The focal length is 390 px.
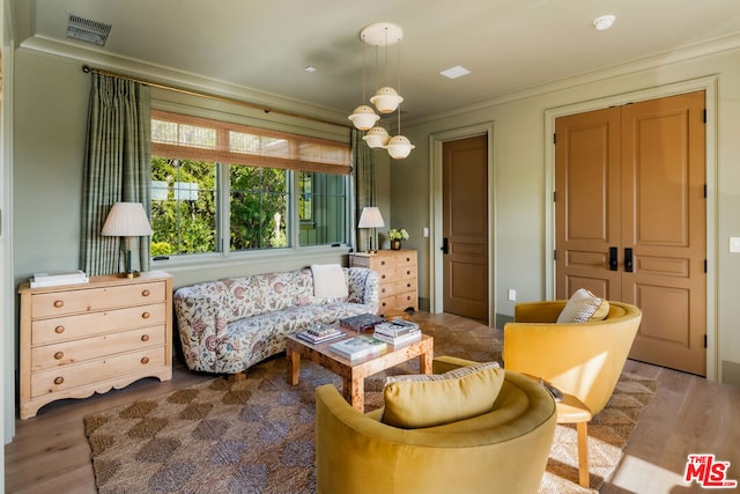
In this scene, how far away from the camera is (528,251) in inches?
167

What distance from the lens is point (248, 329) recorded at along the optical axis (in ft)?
10.7

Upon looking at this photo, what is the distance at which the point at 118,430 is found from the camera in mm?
2363

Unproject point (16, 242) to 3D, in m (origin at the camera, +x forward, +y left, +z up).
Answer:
(2.90, 2.62, 0.03)

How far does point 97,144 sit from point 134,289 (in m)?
1.23

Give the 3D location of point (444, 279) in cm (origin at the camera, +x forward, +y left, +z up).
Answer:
(529, -101, -44)

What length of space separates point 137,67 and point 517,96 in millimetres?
3681

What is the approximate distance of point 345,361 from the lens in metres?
2.41

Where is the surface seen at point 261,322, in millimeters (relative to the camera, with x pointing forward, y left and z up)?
(3430, 947, -659)

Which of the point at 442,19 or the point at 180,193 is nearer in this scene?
the point at 442,19

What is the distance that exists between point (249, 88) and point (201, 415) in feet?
10.2

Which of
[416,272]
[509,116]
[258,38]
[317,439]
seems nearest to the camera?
[317,439]

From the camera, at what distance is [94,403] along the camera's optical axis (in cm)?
274

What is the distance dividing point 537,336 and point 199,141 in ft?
11.1

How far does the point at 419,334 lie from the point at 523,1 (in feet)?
7.51

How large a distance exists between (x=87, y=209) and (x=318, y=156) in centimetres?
244

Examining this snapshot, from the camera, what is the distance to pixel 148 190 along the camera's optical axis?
3.39m

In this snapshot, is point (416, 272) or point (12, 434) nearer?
point (12, 434)

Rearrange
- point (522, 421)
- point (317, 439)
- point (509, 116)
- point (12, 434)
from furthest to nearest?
point (509, 116) → point (12, 434) → point (317, 439) → point (522, 421)

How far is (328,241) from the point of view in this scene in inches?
199

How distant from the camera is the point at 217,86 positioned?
12.6 ft

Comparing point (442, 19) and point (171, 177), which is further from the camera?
point (171, 177)

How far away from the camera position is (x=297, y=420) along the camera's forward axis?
248 centimetres
